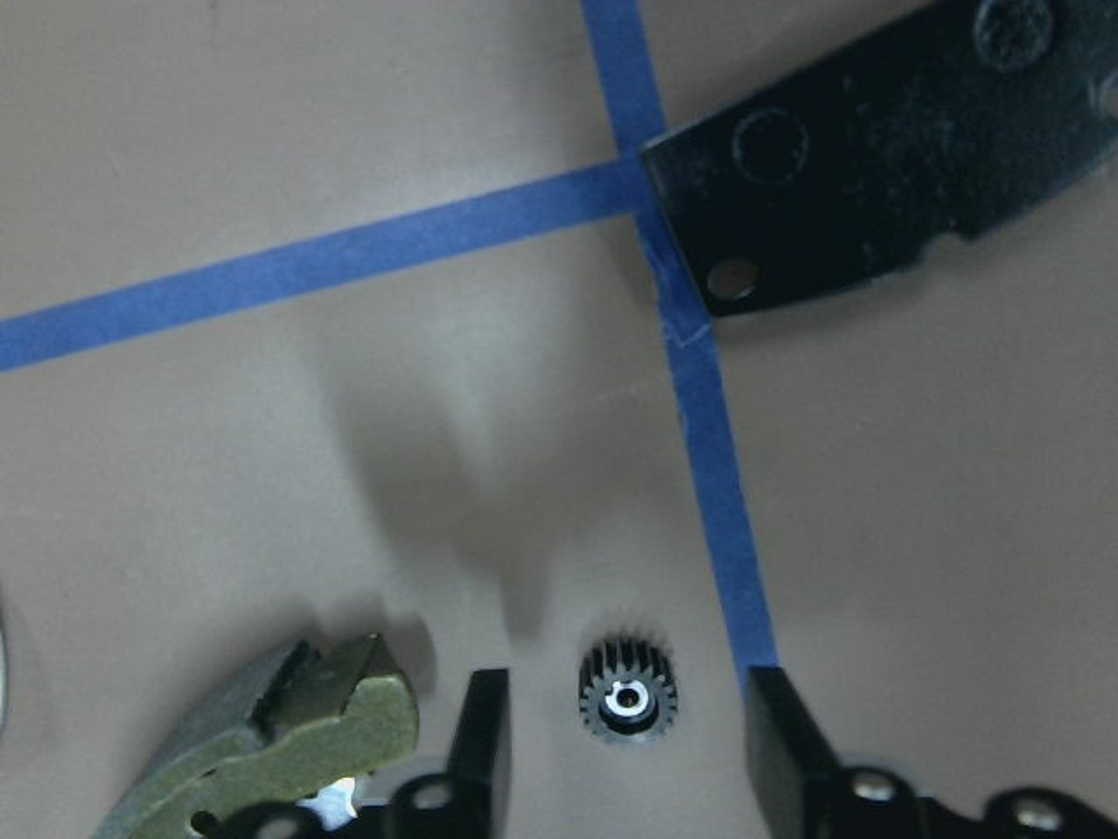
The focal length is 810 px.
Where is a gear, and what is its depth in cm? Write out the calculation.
Pixel: (626, 686)
Edges: (628, 638), (628, 741)
Span in the image = 741 - 638 = 103 px
Physical span ≈ 2.2 cm
Depth = focal length × physical span / span in the image = 810 × 2.2 / 103 = 17.3 cm
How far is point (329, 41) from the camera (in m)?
0.150
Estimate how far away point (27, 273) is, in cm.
16.2
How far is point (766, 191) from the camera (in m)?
0.147
